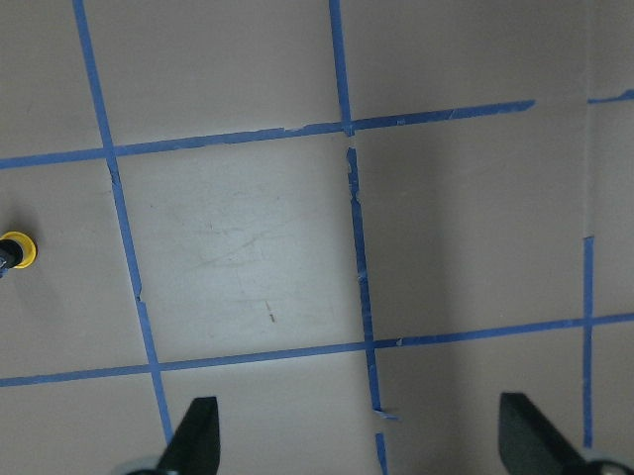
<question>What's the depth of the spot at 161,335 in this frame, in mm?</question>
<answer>around 501 mm</answer>
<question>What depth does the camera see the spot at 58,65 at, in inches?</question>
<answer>around 17.1 in</answer>
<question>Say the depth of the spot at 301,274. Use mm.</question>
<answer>around 484 mm</answer>
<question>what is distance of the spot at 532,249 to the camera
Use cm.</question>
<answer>around 47.9 cm</answer>
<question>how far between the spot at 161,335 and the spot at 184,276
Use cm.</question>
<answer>around 7.4 cm</answer>
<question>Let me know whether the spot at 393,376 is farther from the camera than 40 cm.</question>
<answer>yes</answer>
